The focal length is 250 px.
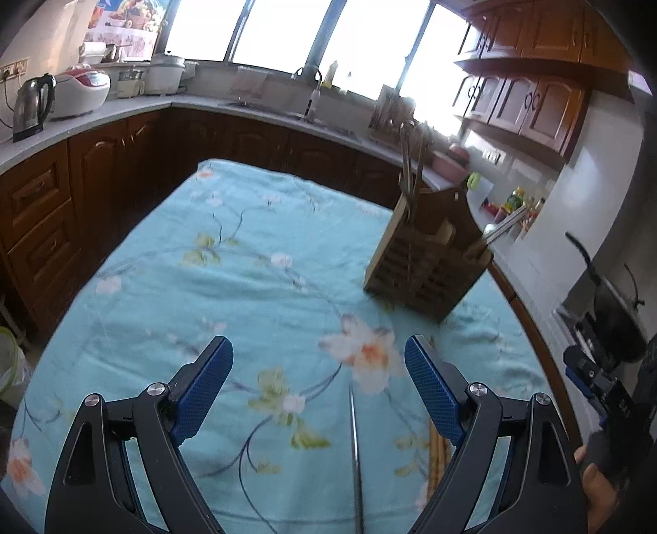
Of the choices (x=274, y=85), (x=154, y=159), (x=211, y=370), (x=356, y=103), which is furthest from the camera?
(x=356, y=103)

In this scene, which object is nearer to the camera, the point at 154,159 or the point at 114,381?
the point at 114,381

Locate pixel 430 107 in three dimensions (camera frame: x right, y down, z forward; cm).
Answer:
(82.7, -127.0, 162.2)

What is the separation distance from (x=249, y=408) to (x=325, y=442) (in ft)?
0.232

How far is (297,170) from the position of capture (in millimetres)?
1258

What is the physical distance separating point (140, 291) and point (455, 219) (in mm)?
417

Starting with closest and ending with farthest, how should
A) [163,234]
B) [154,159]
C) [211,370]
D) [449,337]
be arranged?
[211,370], [163,234], [449,337], [154,159]

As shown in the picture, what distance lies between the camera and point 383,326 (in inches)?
12.44

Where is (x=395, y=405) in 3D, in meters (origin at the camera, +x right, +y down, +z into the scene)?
(0.072, 0.144, 0.231)

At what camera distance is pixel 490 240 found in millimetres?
312

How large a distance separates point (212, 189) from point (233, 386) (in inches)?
14.79

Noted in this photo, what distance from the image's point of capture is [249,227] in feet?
1.248

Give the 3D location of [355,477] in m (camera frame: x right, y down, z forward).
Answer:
(0.026, 0.178, 0.159)

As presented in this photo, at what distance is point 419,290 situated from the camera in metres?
0.344

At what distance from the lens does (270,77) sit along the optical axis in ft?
4.439

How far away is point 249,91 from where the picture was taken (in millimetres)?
1381

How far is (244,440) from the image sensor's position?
6.21 inches

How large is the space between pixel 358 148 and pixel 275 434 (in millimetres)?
1279

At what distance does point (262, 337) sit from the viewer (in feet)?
0.795

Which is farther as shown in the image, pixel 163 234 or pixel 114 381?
pixel 163 234

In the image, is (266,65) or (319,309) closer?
(319,309)

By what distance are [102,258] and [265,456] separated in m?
1.236

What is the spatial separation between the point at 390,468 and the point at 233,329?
0.205 m
